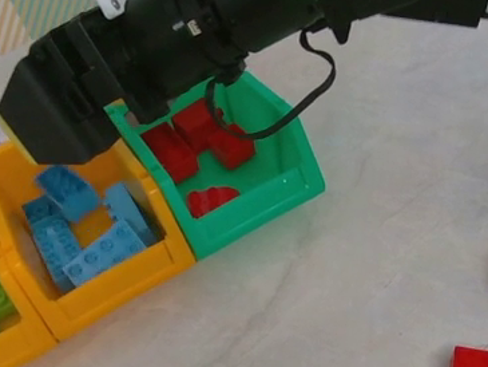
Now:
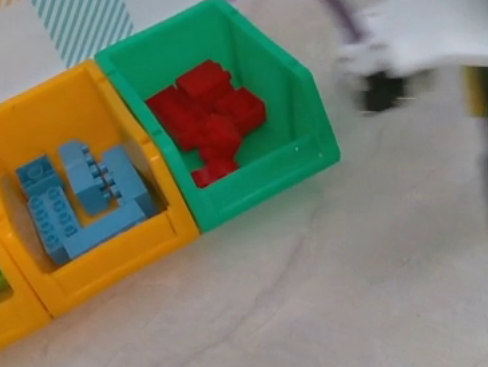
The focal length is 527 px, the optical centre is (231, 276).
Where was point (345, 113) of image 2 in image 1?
[328, 146]
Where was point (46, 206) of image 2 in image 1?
[51, 238]
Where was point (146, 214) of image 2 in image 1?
[145, 244]
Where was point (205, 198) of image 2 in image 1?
[200, 228]
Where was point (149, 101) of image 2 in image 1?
[146, 138]
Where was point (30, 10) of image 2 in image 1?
hidden
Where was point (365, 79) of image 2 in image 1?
moved
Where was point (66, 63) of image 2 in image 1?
hidden
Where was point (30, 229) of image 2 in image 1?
[35, 259]
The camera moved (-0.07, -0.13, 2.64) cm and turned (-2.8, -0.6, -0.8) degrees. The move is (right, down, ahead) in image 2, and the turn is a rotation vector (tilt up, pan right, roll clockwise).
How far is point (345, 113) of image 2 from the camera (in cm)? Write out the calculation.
Match in image 1: (328, 146)
Lens distortion: small
With the camera's turn undone = (328, 146) rotated by (2.8, 0.6, 0.8) degrees = (337, 119)
Shift in x = 337 − 345 = -8 px, too small to triangulate
Estimated depth ≈ 45.5 cm
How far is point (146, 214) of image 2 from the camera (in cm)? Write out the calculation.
Match in image 1: (145, 244)
Lens distortion: small
With the camera's turn undone = (145, 244) rotated by (2.8, 0.6, 0.8) degrees = (151, 217)
Shift in x = 151 − 146 = 5 px, too small to triangulate
Estimated depth ≈ 40.8 cm
